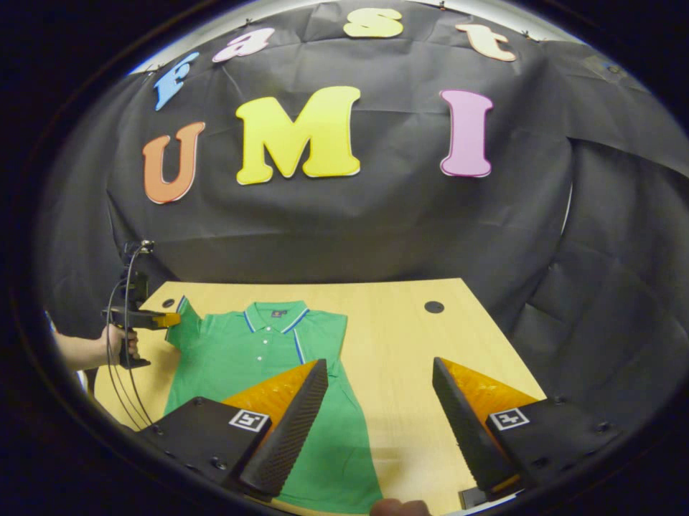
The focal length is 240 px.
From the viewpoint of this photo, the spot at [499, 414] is 54 millimeters away.
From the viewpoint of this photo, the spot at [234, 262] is 695 millimeters away.
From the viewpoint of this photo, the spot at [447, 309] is 548 millimeters away.
